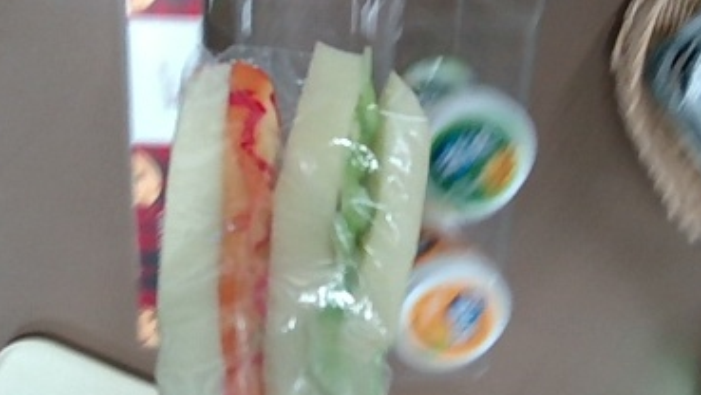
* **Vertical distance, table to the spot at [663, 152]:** 1.4 inches
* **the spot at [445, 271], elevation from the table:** 9.0 inches
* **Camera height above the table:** 20.7 inches
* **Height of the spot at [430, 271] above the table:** 8.9 inches
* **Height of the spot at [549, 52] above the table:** 0.0 inches
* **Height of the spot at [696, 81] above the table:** 2.8 inches
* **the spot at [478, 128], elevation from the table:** 9.2 inches
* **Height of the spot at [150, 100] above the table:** 4.4 inches
